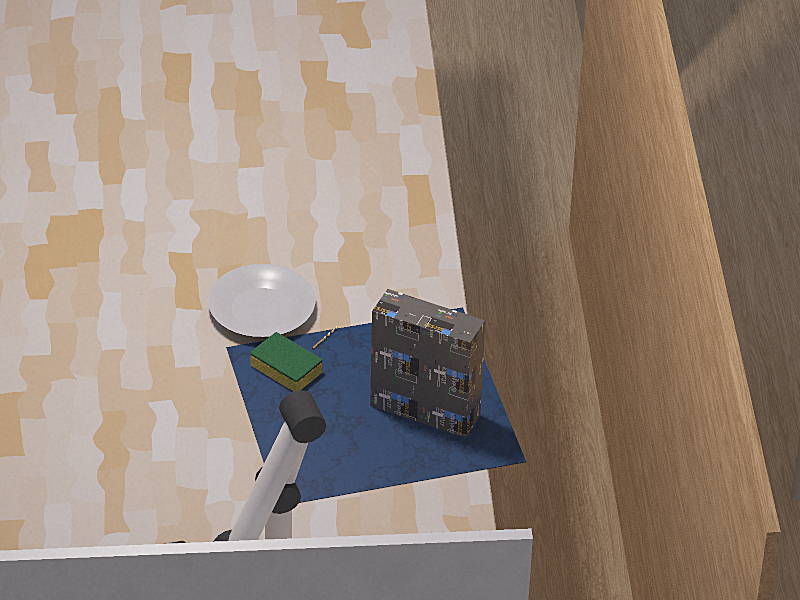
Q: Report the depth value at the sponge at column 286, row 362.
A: 5.15 meters
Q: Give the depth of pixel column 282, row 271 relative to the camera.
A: 5.33 meters
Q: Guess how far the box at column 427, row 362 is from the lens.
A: 5.00 meters
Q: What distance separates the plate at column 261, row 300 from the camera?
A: 5.30 meters
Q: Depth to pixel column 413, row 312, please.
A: 4.98 meters
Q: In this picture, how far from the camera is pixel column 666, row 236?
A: 5.37 meters
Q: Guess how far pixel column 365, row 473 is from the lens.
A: 5.01 meters
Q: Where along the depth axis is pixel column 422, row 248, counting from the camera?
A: 5.42 meters
